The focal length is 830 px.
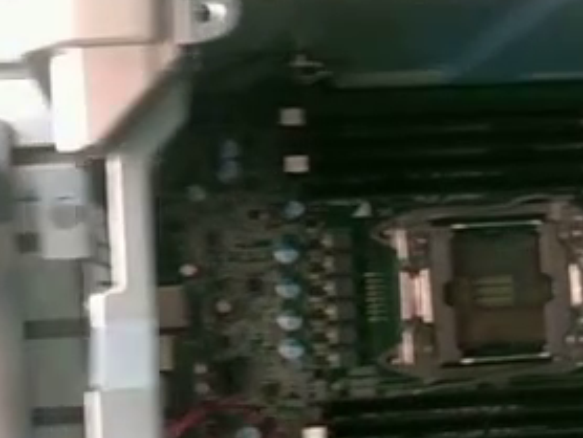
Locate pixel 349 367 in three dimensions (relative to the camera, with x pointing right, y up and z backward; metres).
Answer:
(0.025, -0.066, -0.364)

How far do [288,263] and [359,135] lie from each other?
2.54 inches

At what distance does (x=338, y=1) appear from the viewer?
23.7cm

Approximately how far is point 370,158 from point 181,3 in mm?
171

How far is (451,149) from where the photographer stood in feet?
1.243

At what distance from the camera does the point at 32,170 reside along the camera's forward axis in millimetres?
372

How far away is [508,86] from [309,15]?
0.146 meters

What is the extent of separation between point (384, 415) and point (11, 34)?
24.2cm

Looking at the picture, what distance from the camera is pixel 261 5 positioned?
230 mm

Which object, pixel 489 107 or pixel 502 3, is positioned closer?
pixel 502 3

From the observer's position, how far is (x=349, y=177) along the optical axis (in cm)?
37.1

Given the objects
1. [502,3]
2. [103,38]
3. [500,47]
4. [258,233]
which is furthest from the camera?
[258,233]

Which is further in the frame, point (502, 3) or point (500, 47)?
point (500, 47)

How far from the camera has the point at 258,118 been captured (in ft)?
1.206

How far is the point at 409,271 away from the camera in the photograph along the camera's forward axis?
36.9 centimetres

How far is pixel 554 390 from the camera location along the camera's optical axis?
0.374 m

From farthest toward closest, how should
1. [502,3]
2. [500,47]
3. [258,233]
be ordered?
1. [258,233]
2. [500,47]
3. [502,3]

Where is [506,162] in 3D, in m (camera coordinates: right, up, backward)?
(0.094, 0.024, -0.381)

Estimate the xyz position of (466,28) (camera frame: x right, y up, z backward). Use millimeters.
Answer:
(61, 67, -305)

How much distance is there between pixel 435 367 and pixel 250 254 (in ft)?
0.310

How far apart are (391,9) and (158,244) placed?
0.146 metres

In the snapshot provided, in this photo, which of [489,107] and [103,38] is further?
[489,107]

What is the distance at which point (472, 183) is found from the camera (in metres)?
0.379
